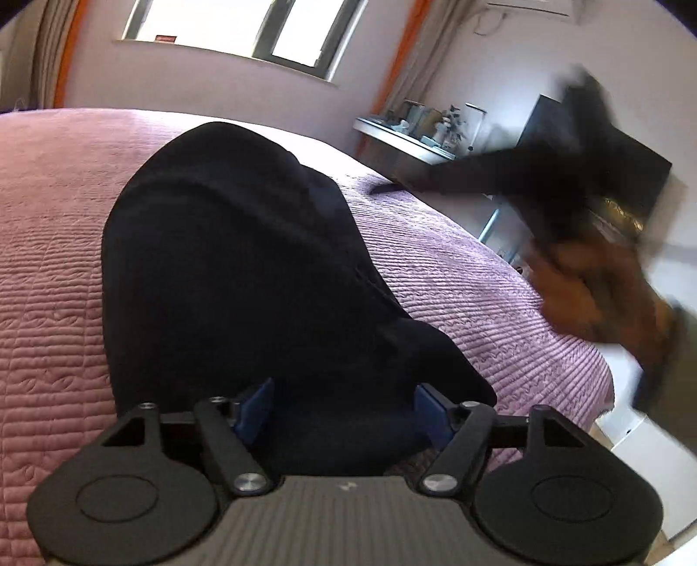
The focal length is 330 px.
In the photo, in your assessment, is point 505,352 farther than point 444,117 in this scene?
No

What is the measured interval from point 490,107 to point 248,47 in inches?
65.90

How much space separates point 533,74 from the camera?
146.9cm

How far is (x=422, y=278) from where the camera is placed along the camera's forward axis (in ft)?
1.497

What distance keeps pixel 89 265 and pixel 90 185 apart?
0.248 meters

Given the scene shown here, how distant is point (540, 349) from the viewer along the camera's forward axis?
428mm

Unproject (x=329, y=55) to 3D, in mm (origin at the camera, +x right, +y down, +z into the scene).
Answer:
(-131, -1765, 1803)

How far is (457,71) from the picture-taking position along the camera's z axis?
6.195ft

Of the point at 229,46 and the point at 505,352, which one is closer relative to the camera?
the point at 505,352

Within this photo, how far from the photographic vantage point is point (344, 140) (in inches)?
88.42

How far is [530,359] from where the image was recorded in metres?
0.386

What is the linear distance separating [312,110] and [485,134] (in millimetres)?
1210

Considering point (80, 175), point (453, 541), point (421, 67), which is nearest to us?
point (453, 541)

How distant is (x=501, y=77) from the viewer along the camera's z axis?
1650mm

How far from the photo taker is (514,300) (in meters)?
0.556

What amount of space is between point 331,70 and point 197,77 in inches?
36.47

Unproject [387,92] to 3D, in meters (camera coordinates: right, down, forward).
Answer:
(0.300, -1.629, 2.098)

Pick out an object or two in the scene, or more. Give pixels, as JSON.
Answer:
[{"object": "dark screen", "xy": [627, 183]}, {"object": "pink quilted bed", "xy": [48, 270]}, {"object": "large black garment", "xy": [235, 279]}]
